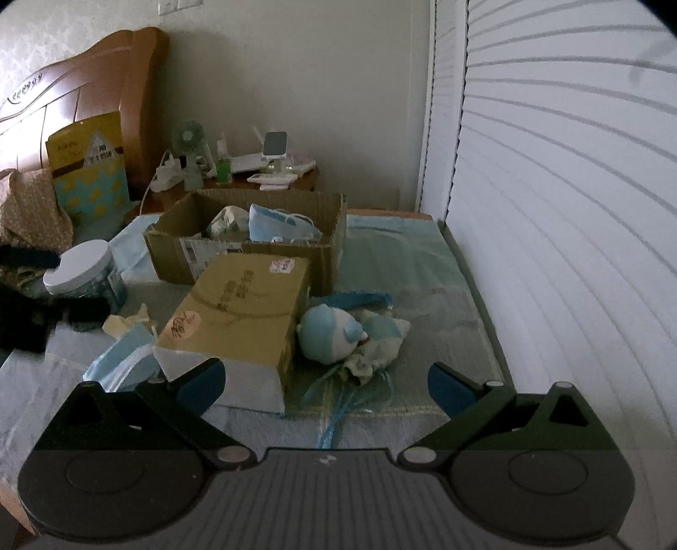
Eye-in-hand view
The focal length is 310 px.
Given the white-lidded jar at pixel [85, 271] and the closed tan carton at pixel [241, 313], the farther one from the lens is the white-lidded jar.
Measured point to point, the pale cloth pouch at pixel [379, 339] and the open cardboard box at pixel [330, 250] are ten centimetres apart.
The vector from the point at [210, 177] to the white-lidded jar at pixel [85, 271] has a length of seventy-two centimetres.
